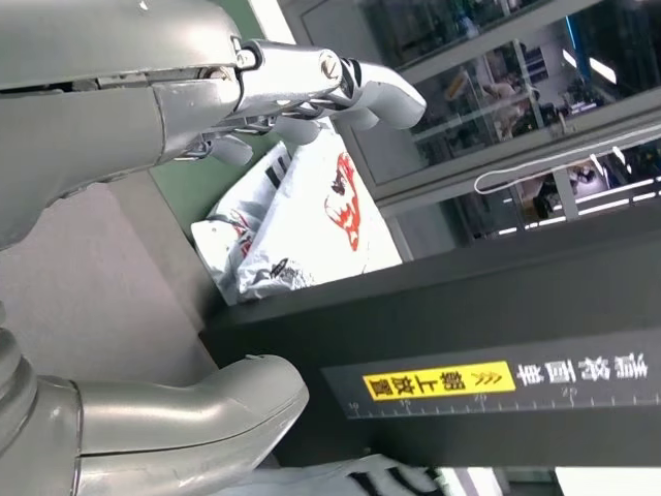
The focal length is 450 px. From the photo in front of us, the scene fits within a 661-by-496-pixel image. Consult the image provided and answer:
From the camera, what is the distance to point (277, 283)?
0.353 meters

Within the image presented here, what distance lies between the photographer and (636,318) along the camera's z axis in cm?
22.8

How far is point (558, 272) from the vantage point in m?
0.229

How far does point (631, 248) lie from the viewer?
0.704 feet

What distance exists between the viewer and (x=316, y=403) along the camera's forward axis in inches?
12.99

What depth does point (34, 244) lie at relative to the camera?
0.241 m

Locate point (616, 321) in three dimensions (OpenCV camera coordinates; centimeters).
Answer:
(14.1, 3.7, 23.1)

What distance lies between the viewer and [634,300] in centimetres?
22.4

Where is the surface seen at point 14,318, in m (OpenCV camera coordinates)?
(-0.167, 0.037, 0.222)

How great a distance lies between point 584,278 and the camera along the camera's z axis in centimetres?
22.7

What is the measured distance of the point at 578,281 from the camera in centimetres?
22.8
